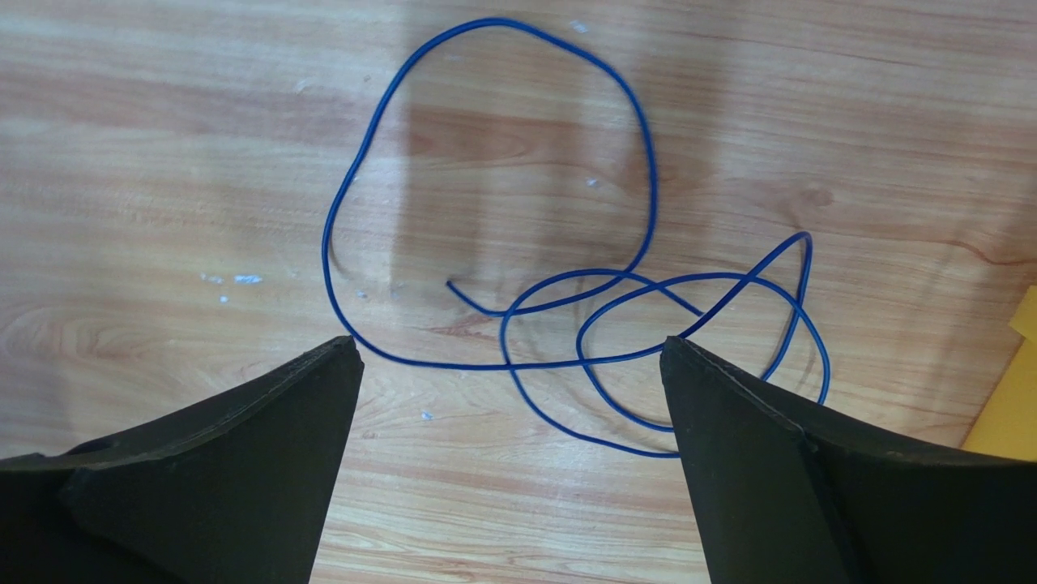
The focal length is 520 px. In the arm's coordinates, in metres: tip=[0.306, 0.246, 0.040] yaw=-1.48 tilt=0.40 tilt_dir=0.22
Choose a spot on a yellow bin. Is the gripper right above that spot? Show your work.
Yellow bin: at (1002, 436)
Going straight down, the gripper lands at: (514, 307)
Gap right in the picture ≈ 0.161 m
Gap up in the picture ≈ -0.039 m
Picture right, in the arm's axes = (cos(yaw), sin(yaw)) = (cos(-1.48), sin(-1.48)) = (0.091, -0.996)
Picture up, in the arm's axes = (-sin(yaw), cos(yaw)) = (0.996, 0.091)
Move = gap right × picture right + gap up × picture up = 0.161 × (0.091, -0.996) + (-0.039) × (0.996, 0.091) = (-0.024, -0.164) m
Goal = tip + move = (0.306, 0.246) + (-0.024, -0.164) = (0.282, 0.082) m
Distance to move = √((-0.024)² + (-0.164)²) = 0.166 m
Lined up (within 0.02 m)? 0.166 ≥ 0.02, so no
